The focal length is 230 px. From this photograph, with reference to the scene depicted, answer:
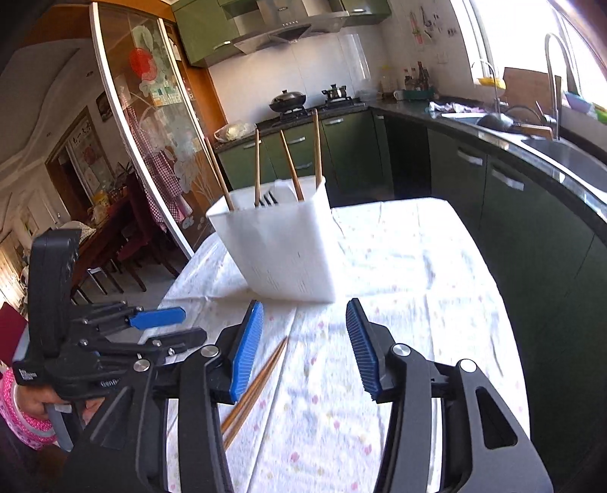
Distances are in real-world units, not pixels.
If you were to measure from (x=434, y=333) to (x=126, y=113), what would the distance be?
1.415 metres

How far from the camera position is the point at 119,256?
1.626 meters

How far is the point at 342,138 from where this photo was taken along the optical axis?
5.403 ft

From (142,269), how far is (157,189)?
1.625 meters

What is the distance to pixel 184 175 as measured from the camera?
1298 millimetres

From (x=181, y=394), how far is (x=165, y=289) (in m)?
2.060

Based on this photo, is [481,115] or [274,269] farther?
[481,115]

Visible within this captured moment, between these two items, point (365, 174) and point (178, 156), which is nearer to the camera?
point (178, 156)

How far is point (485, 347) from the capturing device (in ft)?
0.608

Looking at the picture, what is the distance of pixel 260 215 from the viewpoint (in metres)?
0.240

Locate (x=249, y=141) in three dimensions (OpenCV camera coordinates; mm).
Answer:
(-404, -853, 1661)

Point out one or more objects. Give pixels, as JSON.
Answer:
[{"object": "sink", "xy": [570, 155]}]

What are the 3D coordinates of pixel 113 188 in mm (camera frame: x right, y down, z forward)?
(-2099, -695, 1911)

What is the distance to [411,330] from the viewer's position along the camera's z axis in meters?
0.242

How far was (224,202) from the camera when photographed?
30.2cm

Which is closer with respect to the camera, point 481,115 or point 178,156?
point 481,115

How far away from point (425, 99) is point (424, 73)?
222 mm

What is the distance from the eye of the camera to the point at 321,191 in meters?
0.233
